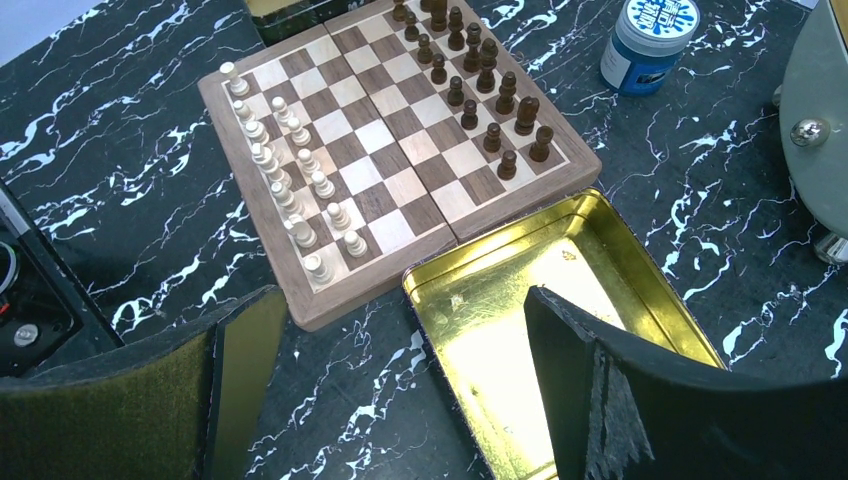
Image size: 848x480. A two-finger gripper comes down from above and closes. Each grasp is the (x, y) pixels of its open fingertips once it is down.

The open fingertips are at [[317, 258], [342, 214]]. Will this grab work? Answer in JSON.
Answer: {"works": false, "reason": "misses"}

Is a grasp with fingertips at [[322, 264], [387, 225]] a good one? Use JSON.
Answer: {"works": false, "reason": "blocked"}

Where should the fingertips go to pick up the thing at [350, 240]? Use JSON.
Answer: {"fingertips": [[356, 228], [357, 265]]}

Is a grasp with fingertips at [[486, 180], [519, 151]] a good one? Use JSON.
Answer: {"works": true}

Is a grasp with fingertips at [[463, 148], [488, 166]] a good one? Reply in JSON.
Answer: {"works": false, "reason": "misses"}

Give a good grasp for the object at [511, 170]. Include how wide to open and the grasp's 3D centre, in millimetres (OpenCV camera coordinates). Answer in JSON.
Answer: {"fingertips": [[492, 179], [521, 159]], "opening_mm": 31, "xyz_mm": [69, -64, 365]}

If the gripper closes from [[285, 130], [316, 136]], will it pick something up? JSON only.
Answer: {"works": true}

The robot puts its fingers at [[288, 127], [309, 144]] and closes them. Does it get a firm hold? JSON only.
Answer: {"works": true}

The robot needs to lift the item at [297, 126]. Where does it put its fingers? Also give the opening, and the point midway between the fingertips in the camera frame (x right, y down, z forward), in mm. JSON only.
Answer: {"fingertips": [[281, 158], [316, 112]], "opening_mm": 56, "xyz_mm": [-114, -100, 395]}

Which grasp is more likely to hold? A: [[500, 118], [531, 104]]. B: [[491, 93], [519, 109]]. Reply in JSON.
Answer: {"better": "B", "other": "blocked"}

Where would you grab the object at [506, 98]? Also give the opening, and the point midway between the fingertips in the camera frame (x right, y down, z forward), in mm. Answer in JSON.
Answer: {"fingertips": [[488, 108], [523, 92]], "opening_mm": 36, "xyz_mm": [72, -128, 386]}

